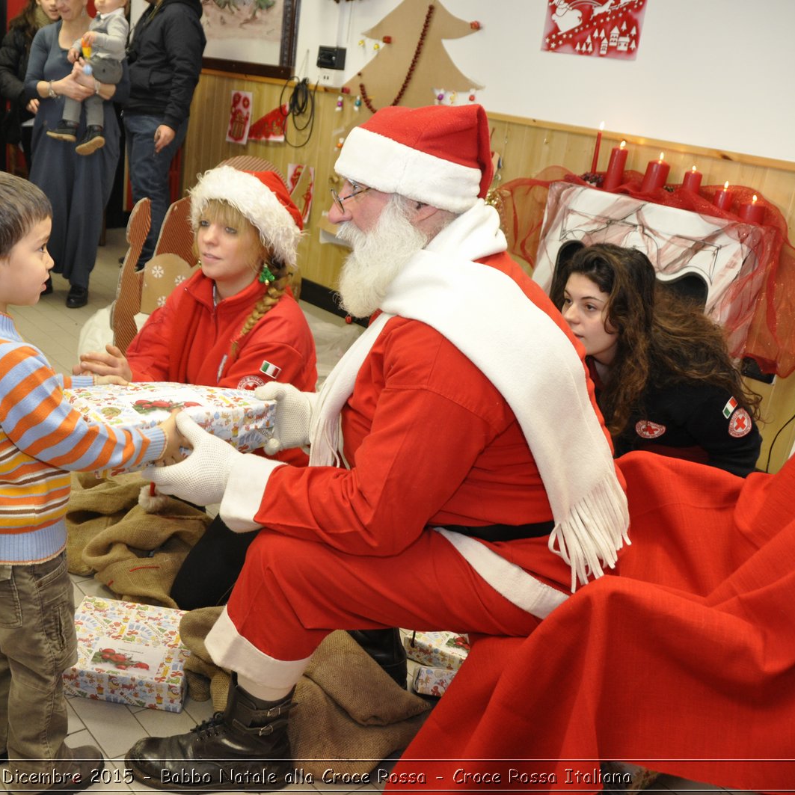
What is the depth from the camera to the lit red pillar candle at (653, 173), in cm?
361.5
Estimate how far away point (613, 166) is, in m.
3.74
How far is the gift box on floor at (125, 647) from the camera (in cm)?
214.6
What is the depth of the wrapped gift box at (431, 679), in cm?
224.0
